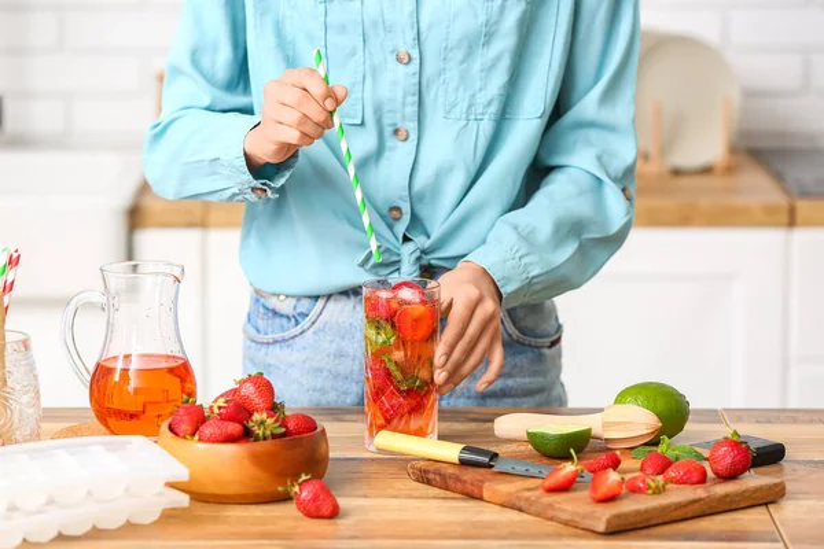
Does the bowl of strawberries near [245, 445] measure less than 0.2 m from side to side?
[1] Yes
[2] No
=> 1
teleop here, will the glass pitcher near [135, 347] fit between the pads at 0.06 m open?
[1] Yes
[2] No
=> 2
what is distance between the glass of strawberry lemonade near [400, 357] and the glass pitcher near [135, 347]
[1] 0.35 m
[2] 0.25 m
=> 2
